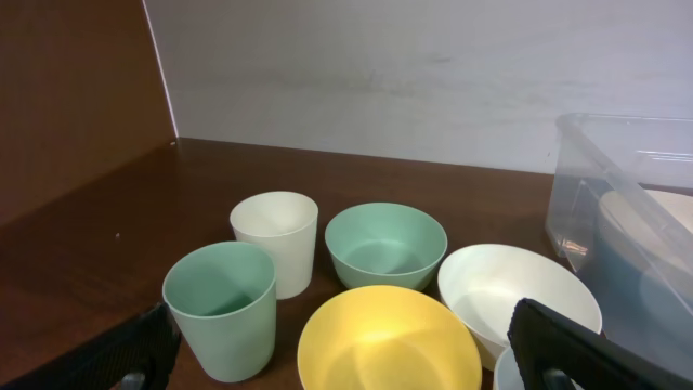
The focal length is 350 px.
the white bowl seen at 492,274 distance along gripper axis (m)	0.203
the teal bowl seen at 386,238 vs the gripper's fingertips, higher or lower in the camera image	higher
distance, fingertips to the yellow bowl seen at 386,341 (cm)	21.2
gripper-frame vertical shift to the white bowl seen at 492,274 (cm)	14.7 down
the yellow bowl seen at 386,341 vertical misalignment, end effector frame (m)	0.161 down
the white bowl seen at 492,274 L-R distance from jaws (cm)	14.1 right
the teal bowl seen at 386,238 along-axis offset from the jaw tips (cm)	27.6
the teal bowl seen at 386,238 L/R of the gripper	right
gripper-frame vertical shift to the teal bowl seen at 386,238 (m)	0.153 down
